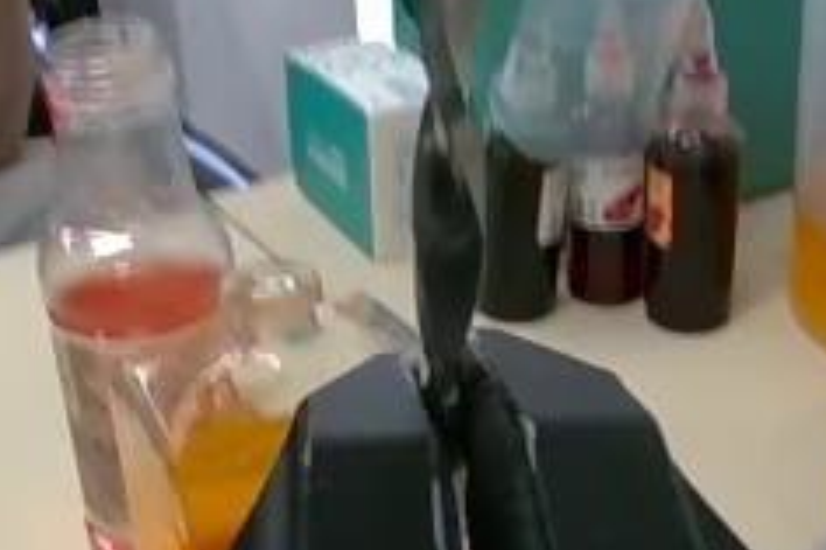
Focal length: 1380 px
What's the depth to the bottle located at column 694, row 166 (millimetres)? 586
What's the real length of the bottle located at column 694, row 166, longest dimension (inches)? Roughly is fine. 6
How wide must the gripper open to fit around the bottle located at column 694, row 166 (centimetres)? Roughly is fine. 4
